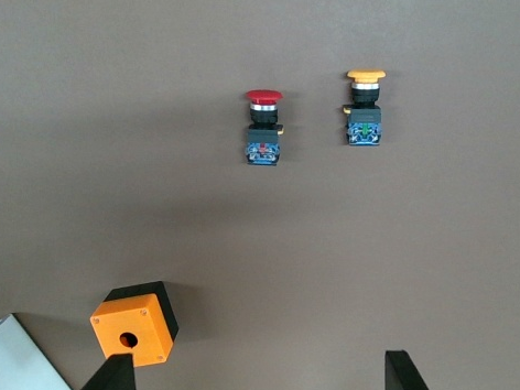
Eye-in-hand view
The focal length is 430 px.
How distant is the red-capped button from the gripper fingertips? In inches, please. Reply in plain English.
It measures 12.8 inches.

